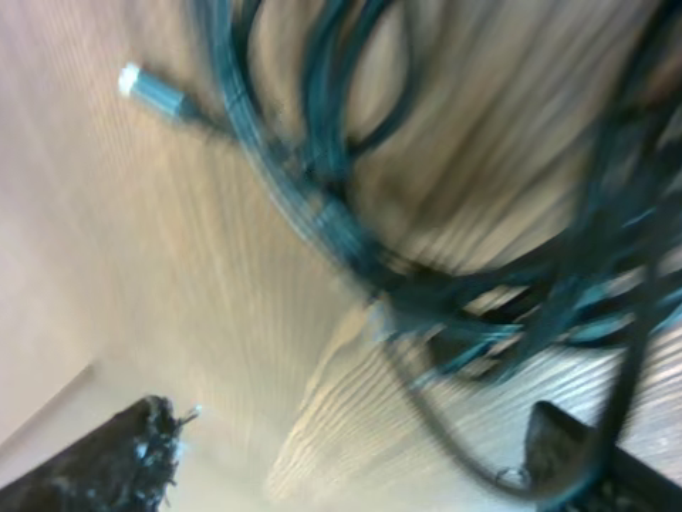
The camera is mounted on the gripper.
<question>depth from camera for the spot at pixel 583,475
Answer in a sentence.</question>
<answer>It's about 0.073 m away.</answer>
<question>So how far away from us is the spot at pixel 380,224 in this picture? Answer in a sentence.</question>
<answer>The spot at pixel 380,224 sits about 0.175 m away.</answer>
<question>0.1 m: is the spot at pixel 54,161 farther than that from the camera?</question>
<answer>Yes.</answer>
